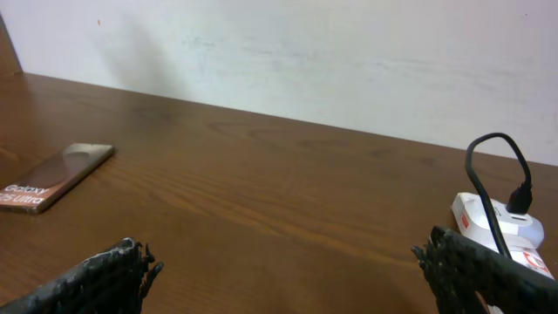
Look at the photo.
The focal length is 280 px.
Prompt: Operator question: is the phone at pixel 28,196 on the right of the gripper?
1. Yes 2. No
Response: 2

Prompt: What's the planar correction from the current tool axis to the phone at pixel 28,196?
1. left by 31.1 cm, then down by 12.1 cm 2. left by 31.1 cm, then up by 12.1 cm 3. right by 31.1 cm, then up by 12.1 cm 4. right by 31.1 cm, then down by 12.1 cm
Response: 1

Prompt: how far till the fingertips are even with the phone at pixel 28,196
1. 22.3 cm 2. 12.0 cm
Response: 1

